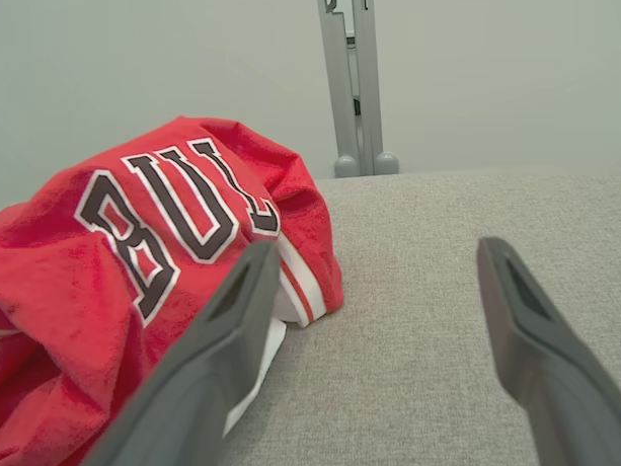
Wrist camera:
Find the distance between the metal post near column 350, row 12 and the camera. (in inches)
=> 28.4 in
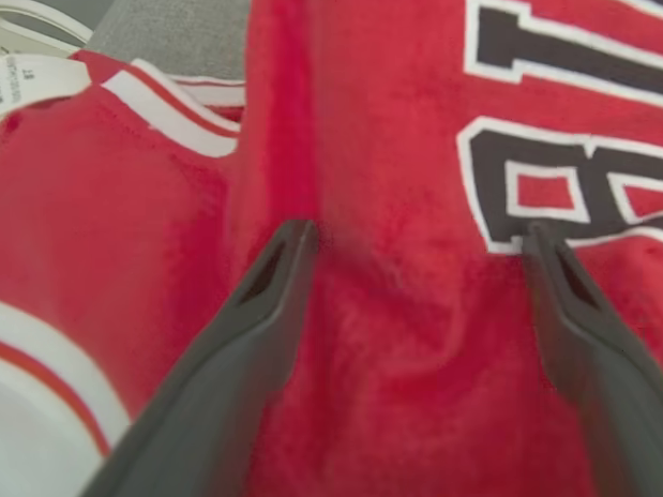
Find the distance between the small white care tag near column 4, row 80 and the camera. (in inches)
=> 6.7 in
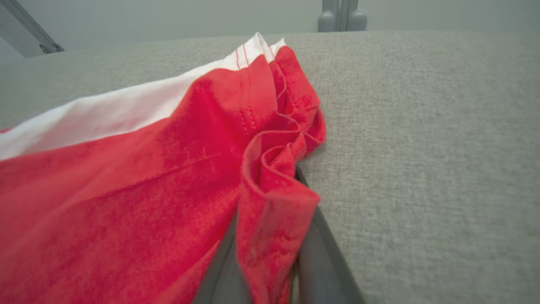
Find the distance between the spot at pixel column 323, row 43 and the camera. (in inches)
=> 6.0 in
